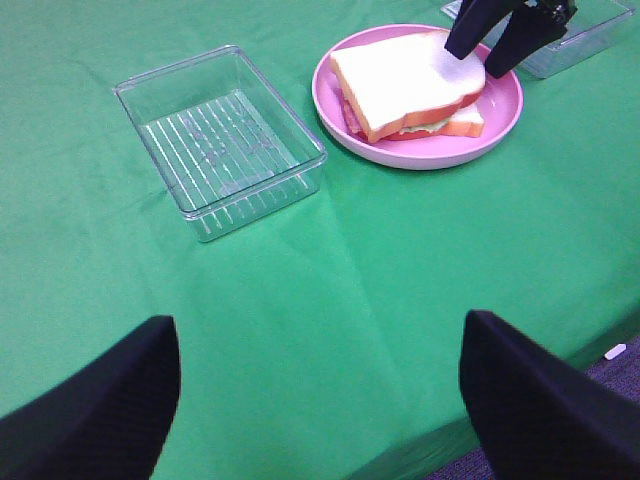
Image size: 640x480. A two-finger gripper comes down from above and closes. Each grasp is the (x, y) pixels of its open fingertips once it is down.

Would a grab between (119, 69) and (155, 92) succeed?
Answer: No

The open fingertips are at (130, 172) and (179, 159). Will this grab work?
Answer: Yes

